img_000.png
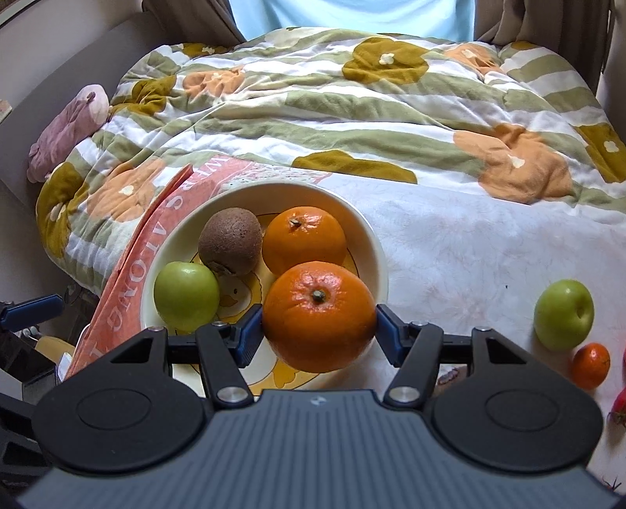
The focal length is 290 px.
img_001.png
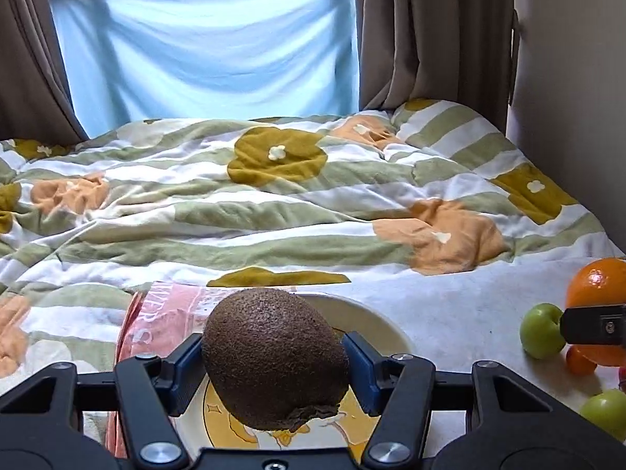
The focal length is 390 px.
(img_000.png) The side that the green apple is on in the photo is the left.
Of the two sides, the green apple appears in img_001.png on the right.
